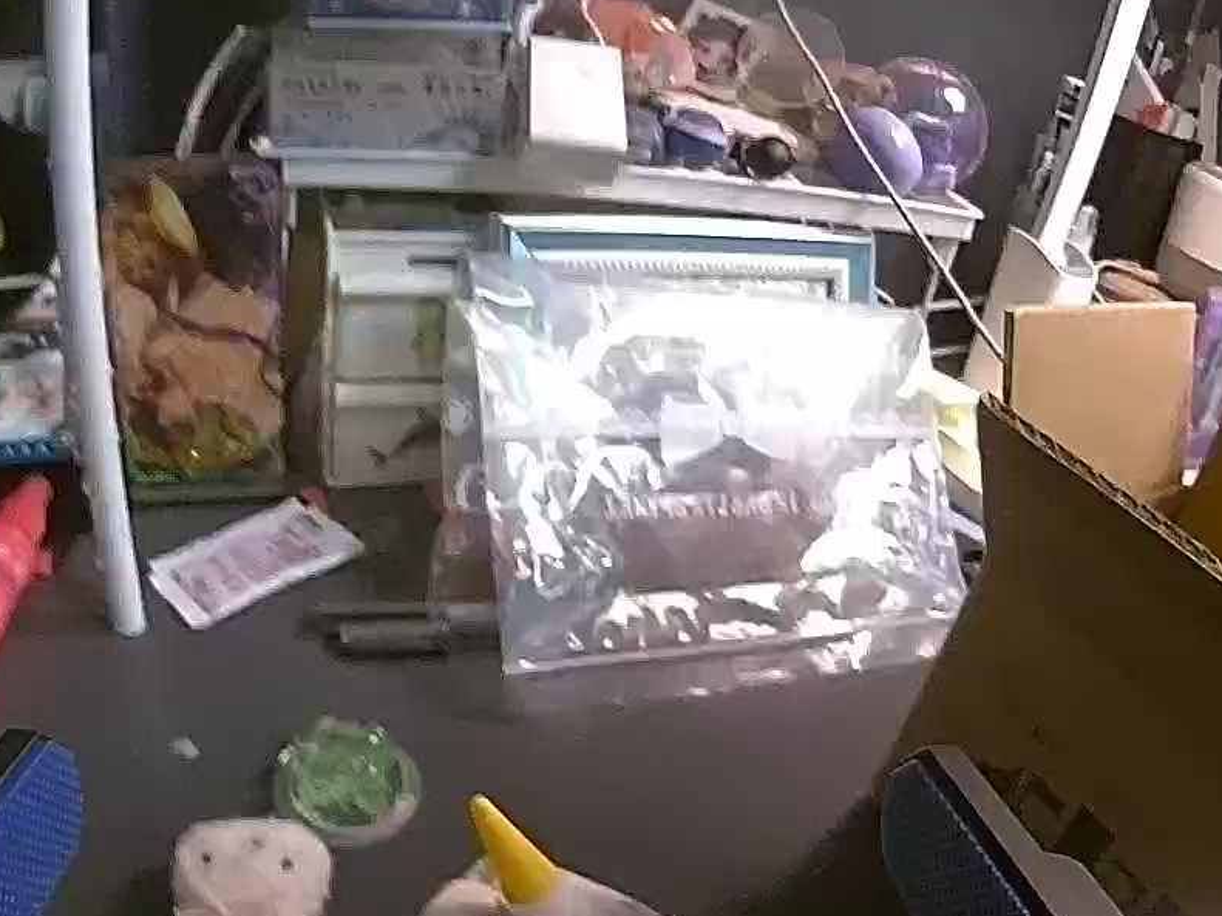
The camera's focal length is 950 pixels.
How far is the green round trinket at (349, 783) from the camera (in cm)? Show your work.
Actual size ≈ 4.9 cm
Opposite edges: (283, 745), (413, 819)
Size in pixels = √((413 - 283)² + (819 - 745)²) = 150 px
Distance from the camera = focal length · actual size / size in pixels = 950 · 4.9 / 150 = 31.0 cm
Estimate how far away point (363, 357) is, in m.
0.410
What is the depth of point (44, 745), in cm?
10.1
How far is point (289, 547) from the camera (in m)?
0.398
